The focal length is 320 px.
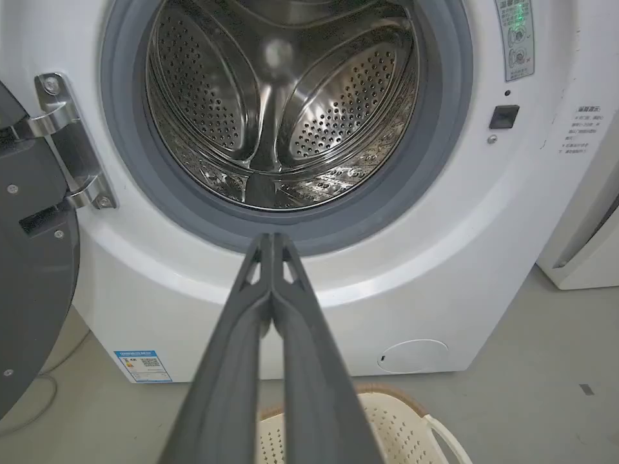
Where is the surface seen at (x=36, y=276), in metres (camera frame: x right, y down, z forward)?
(-0.260, 0.043, 0.269)

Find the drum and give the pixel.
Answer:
(281, 109)

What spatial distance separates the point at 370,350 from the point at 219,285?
267 mm

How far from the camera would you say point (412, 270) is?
415 millimetres

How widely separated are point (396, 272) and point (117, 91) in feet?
1.23

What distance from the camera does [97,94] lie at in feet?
0.86

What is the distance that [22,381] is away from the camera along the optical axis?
0.978ft

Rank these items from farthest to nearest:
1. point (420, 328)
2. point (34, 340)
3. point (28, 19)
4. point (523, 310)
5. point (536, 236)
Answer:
point (523, 310)
point (420, 328)
point (536, 236)
point (34, 340)
point (28, 19)

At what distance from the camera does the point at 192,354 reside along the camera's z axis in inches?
19.50

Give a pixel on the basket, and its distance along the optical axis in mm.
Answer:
(397, 419), 439 mm

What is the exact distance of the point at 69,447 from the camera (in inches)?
19.32

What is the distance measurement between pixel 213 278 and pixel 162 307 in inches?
3.26

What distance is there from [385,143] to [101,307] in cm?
44.6

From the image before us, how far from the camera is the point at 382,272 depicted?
43.1cm

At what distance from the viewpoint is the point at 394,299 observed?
1.434 ft

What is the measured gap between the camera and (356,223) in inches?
14.93

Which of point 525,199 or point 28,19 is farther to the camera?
point 525,199

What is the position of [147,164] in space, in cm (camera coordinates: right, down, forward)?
(-16.7, -6.9, 30.7)
